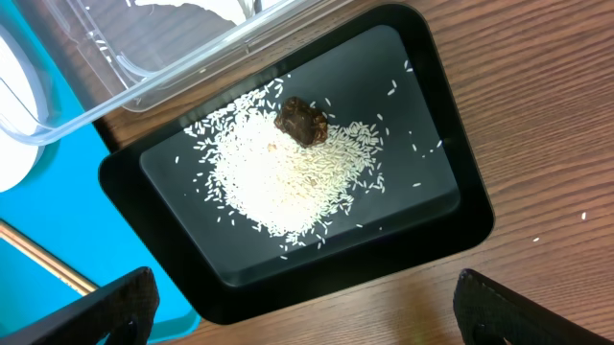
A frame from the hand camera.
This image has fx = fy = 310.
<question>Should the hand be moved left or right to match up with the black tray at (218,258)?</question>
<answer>left</answer>
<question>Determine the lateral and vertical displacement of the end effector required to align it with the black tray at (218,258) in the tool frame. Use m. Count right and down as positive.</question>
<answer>(-0.089, 0.142)</answer>
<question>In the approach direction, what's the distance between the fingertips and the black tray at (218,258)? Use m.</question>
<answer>0.180</answer>
